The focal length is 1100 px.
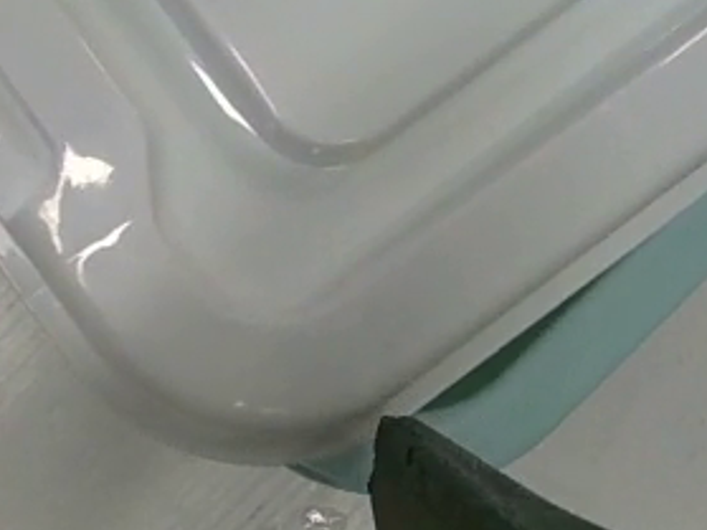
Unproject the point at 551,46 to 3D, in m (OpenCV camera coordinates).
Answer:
(0.026, -0.030, 0.161)

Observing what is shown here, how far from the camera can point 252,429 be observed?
0.501ft

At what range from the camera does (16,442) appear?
0.957 feet

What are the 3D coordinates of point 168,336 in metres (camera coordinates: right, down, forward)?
(-0.025, 0.010, 0.147)

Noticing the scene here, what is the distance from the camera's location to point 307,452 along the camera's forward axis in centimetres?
15.8

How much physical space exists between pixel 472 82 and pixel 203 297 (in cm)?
4.8

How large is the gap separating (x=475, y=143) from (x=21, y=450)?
0.185m

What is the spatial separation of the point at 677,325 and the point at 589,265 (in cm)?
18.4

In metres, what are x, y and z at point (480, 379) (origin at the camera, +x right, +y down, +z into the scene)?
(0.017, 0.017, 0.165)

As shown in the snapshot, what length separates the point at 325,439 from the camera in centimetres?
15.7

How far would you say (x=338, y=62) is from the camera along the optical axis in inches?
6.19

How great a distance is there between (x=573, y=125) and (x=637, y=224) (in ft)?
0.054

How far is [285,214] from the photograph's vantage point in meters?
0.151

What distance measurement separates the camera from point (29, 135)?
14.4cm

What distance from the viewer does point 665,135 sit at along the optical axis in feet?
0.532

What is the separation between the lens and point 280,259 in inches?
5.92
